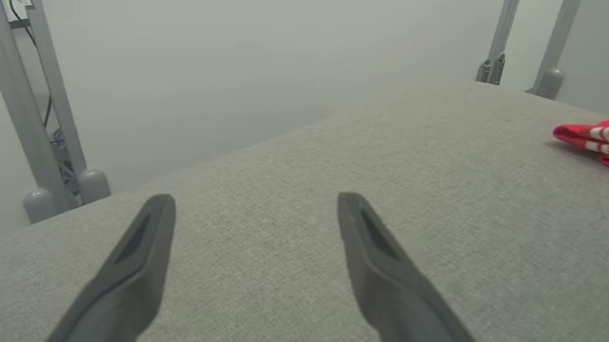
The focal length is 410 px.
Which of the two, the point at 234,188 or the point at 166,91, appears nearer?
the point at 234,188

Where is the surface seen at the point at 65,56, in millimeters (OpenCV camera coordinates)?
(-306, -147, 491)

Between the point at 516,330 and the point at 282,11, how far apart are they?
571 millimetres

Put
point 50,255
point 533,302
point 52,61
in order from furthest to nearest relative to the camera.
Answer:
point 52,61
point 50,255
point 533,302

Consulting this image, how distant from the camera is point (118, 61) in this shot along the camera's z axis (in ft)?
1.752

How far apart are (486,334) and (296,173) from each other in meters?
0.187

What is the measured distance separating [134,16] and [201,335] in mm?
462

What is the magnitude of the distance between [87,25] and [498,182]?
0.493 meters

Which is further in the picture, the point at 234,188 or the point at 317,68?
the point at 317,68

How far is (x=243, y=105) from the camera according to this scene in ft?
2.282

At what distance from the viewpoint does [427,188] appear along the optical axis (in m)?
0.330

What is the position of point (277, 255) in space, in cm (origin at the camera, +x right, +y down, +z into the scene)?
(-1.8, 5.4, 25.8)

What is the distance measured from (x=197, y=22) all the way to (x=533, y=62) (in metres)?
0.871

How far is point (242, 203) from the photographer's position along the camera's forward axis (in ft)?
1.016

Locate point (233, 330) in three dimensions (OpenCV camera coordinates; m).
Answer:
(-0.037, 0.084, 0.208)

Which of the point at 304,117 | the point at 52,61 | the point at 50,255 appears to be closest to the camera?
the point at 50,255

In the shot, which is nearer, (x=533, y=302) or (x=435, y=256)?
(x=533, y=302)

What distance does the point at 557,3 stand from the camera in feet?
3.195

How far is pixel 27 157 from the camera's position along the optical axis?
506mm

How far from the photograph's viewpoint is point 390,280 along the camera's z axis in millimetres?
80

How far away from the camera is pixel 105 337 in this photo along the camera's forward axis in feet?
0.200

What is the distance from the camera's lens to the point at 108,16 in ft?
1.639

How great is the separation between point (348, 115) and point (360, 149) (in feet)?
0.363
